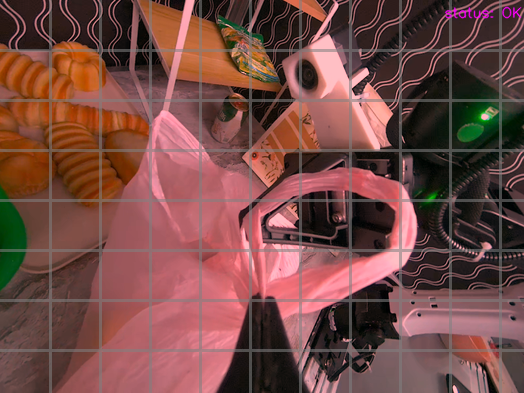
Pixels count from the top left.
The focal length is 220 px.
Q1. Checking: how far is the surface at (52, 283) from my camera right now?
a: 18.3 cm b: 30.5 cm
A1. b: 30.5 cm

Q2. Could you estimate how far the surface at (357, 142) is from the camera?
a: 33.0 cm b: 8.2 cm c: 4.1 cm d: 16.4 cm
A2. d: 16.4 cm

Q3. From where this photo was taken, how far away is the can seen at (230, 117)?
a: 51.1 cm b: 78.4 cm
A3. a: 51.1 cm

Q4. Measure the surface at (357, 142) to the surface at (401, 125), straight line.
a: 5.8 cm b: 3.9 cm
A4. a: 5.8 cm

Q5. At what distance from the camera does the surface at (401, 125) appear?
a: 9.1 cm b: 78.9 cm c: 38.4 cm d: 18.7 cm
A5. d: 18.7 cm

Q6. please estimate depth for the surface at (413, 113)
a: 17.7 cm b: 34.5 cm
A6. a: 17.7 cm

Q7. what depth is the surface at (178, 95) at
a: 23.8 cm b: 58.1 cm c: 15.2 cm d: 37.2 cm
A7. b: 58.1 cm

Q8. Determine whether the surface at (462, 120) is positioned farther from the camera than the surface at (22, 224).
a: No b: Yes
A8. a: No

